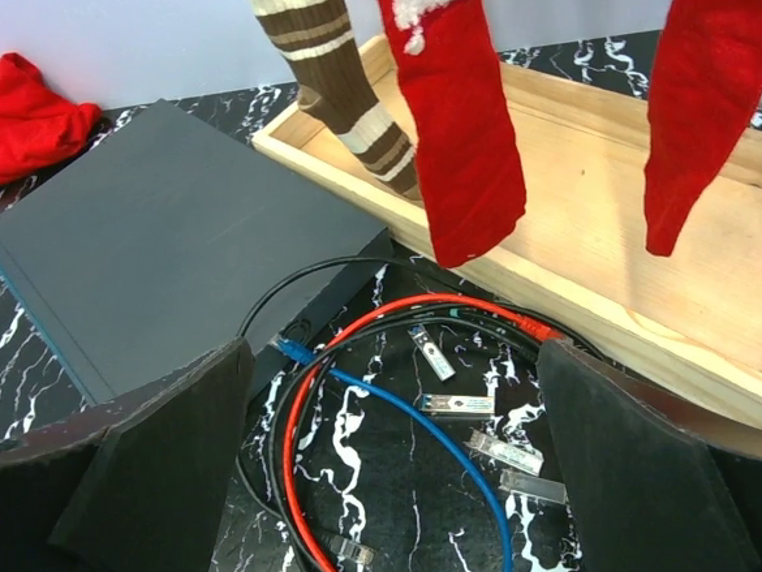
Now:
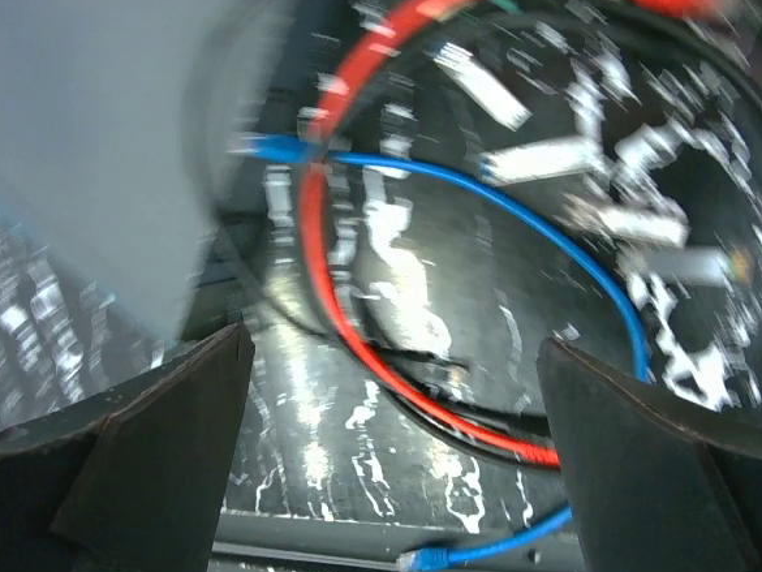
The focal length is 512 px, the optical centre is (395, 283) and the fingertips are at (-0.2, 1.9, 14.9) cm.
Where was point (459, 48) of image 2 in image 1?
[423, 330]
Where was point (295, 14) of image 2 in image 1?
[332, 280]
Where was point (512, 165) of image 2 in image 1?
[439, 403]
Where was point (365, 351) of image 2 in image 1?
[298, 515]
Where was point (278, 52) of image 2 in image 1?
[317, 298]
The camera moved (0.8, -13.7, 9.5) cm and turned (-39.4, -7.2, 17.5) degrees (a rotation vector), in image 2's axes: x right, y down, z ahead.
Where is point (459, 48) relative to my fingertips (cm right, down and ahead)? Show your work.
Match in image 1: (423, 330)
Lens distortion: small
Without the rotation = (423, 330) rotated by (39.4, 7.2, -17.5) degrees = (455, -88)
Disparity in y = -88 − 48 = -136 px
Pixels from centre = -88 − 283 = -371 px
Depth = (focal length × move down − pixels from centre × move ahead) ÷ disparity = (512 × (-13.7) − (-371) × 9.5) ÷ (-136) = (-7014.4 − (-3524.5)) ÷ (-136) = -3489.9 ÷ (-136) = 25.7 cm
Right of the camera = (x − centre x) × depth ÷ focal length = (459 − 395) × 25.7 ÷ 512 = 3.2 cm
Down from the camera = (y − centre y) × depth ÷ focal length = (48 − 283) × 25.7 ÷ 512 = -11.8 cm
Offset = (right, down, depth) − fingertips = (3.2, -11.8, 25.7) − (-0.2, 1.9, 14.9) = (3.4, -13.7, 10.8) cm
Between the fingers? no
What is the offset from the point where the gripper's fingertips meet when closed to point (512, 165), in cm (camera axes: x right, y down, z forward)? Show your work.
Match in image 1: (439, 403)
Lens distortion: small
Without the rotation = (439, 403) rotated by (39.4, 7.2, -17.5) degrees = (493, 1)
Disparity in y = 1 − 165 = -164 px
Pixels from centre = 1 − 283 = -282 px
Depth = (focal length × move down − pixels from centre × move ahead) ÷ disparity = (512 × (-13.7) − (-282) × 9.5) ÷ (-164) = (-7014.4 − (-2679)) ÷ (-164) = -4335.4 ÷ (-164) = 26.4 cm
Right of the camera = (x − centre x) × depth ÷ focal length = (512 − 395) × 26.4 ÷ 512 = 6.0 cm
Down from the camera = (y − centre y) × depth ÷ focal length = (165 − 283) × 26.4 ÷ 512 = -6.1 cm
Offset = (right, down, depth) − fingertips = (6.0, -6.1, 26.4) − (-0.2, 1.9, 14.9) = (6.2, -8.0, 11.5) cm
Between the fingers? no
